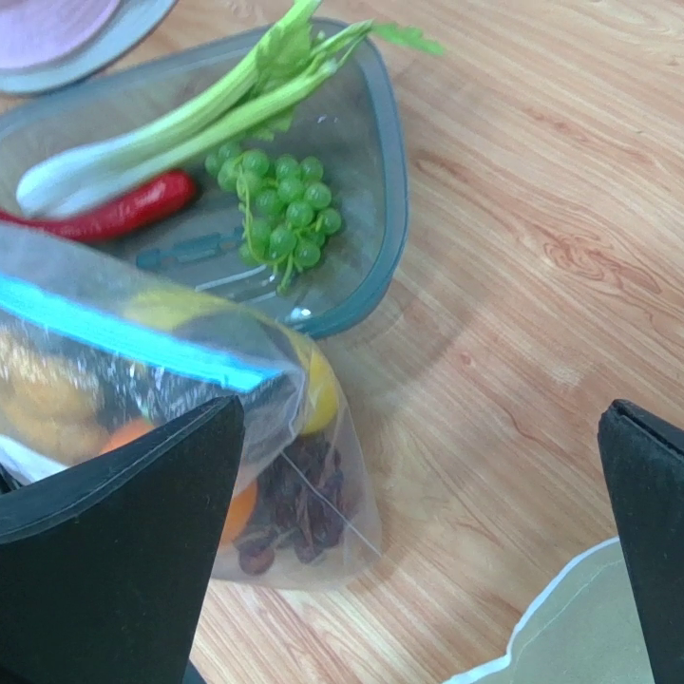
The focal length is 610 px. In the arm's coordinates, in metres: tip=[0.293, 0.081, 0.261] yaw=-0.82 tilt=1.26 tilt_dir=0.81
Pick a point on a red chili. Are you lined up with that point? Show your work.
Red chili: pixel (163, 196)
Where the gripper would land if lowered vertically: (493, 513)
Gap right in the picture ≈ -0.248 m
Gap up in the picture ≈ 0.245 m
Picture right, in the arm's axes = (cos(yaw), sin(yaw)) = (cos(-0.82), sin(-0.82)) = (0.682, -0.731)
Picture up, in the arm's axes = (-sin(yaw), cos(yaw)) = (0.731, 0.682)
Move = gap right · picture right + gap up · picture up = -0.248 · (0.682, -0.731) + 0.245 · (0.731, 0.682) = (0.010, 0.348) m
Goal = tip + move = (0.293, 0.081) + (0.010, 0.348) = (0.303, 0.429) m
Length of the move = √(0.010² + 0.348²) = 0.348 m
Lined up (within 0.02 m)? 0.348 ≥ 0.02, so no
